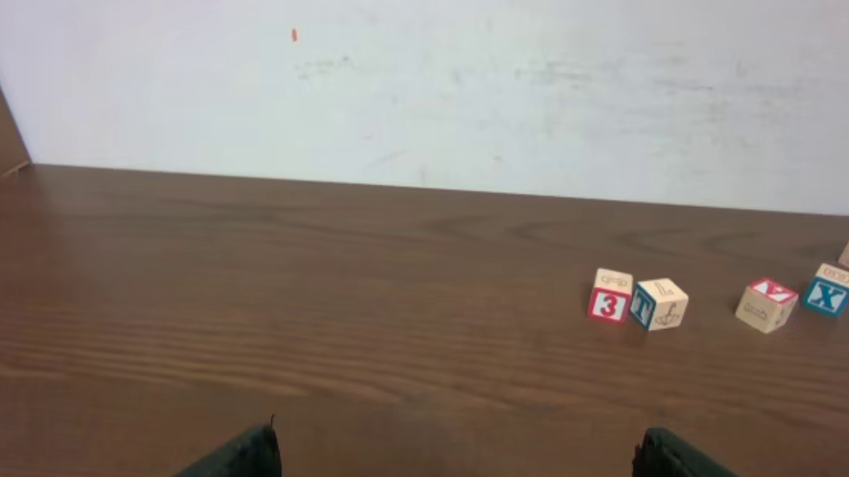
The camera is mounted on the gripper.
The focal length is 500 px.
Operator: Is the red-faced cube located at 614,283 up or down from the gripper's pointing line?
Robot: Down
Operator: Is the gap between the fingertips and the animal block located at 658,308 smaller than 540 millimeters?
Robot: Yep
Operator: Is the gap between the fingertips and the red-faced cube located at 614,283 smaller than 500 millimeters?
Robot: Yep
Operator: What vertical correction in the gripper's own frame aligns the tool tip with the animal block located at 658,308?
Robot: Down 117 millimeters
